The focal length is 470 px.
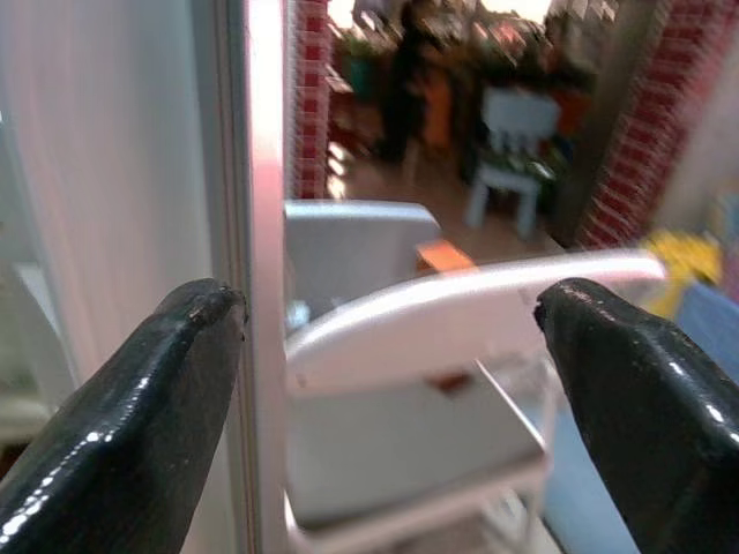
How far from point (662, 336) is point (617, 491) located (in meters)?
0.027

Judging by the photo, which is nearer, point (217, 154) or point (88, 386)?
point (88, 386)

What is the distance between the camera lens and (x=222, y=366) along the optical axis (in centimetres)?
8.7

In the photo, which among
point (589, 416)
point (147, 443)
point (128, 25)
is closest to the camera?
point (147, 443)

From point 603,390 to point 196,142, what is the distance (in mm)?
230

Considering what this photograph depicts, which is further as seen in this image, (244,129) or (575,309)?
(244,129)

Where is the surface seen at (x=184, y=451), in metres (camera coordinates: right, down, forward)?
(-0.029, 0.027, 0.070)

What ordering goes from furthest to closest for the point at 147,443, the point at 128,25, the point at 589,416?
the point at 128,25 > the point at 589,416 > the point at 147,443

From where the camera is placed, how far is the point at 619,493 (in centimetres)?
7.5

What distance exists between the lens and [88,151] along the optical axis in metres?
0.220

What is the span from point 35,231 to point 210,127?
0.331ft

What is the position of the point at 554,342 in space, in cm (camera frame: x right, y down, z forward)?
(3.9, 1.4, 9.8)

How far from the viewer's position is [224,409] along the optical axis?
0.091 m

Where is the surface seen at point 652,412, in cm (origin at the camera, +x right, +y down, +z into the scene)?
(4.0, 2.0, 6.6)

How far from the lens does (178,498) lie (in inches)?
2.72

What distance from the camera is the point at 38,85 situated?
198 millimetres

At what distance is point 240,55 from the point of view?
206mm

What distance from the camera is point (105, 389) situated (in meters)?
0.061

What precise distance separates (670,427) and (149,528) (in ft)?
0.237

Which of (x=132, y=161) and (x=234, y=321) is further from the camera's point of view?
(x=132, y=161)

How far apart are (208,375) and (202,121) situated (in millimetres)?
192

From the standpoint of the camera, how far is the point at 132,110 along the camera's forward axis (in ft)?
0.730

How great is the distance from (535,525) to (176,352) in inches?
39.06
